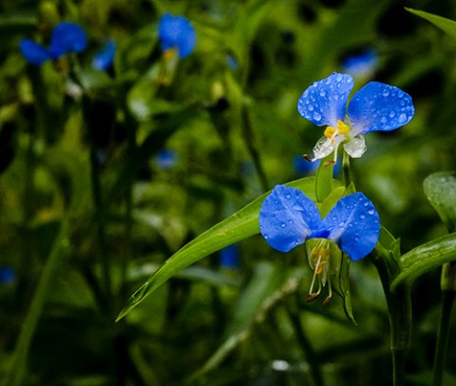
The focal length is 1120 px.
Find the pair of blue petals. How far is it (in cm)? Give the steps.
Pixel: (309, 223)
Endpoints: (259, 215), (379, 229)
Size in the image = √((379 − 259)² + (229 − 215)²) = 121 px
Real size ≈ 2.2 cm
Depth = focal length × real size ÷ size in the image = 1120 × 2.2 ÷ 121 = 20.4 cm
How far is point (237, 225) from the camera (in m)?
0.212
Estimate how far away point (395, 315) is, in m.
0.220
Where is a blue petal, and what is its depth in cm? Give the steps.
Pixel: (287, 218)
Endpoints: (277, 249), (296, 189)
Size in the image = √((296 − 277)² + (249 − 189)²) = 63 px
Real size ≈ 1.1 cm
Depth = focal length × real size ÷ size in the image = 1120 × 1.1 ÷ 63 = 19.6 cm
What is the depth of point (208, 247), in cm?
21.3
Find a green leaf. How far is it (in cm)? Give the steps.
Pixel: (210, 243)
Endpoints: (117, 318), (313, 177)
Size in the image = √((313 − 117)² + (318 − 177)²) = 241 px
Real size ≈ 4.6 cm
Depth = focal length × real size ÷ size in the image = 1120 × 4.6 ÷ 241 = 21.4 cm
